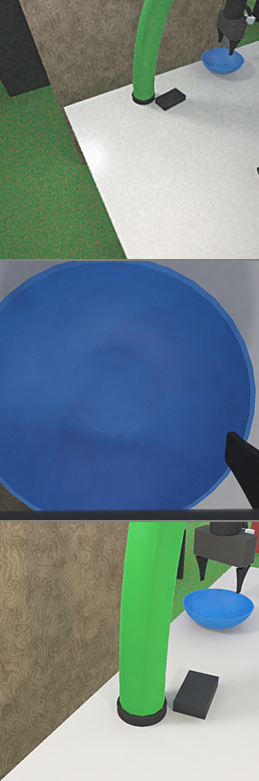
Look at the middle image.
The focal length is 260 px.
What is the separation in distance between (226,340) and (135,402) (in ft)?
0.263

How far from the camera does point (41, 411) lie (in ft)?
0.626

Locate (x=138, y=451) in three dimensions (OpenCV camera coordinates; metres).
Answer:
(0.007, 0.048, 0.205)

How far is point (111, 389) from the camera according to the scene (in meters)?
0.195

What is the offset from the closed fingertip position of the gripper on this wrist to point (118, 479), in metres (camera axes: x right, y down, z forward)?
(0.002, 0.044, 0.087)

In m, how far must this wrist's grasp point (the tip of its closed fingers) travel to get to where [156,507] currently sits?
0.095

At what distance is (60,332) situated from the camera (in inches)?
6.86

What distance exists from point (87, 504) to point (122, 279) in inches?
5.98

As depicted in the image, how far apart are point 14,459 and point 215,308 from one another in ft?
0.515

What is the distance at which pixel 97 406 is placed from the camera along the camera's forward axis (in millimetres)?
199

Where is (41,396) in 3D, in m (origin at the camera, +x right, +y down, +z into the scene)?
(-0.065, 0.005, 0.189)

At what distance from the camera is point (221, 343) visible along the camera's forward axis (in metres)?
0.157

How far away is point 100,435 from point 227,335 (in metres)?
0.118

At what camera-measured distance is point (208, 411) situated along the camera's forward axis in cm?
18.3

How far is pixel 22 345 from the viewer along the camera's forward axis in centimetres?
16.5

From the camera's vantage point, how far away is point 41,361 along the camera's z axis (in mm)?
180

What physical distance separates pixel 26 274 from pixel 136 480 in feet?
0.550

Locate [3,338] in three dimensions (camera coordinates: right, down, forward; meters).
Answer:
(-0.074, -0.031, 0.151)

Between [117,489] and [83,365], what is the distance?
9.6 cm

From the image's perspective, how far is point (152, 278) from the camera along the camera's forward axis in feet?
0.466
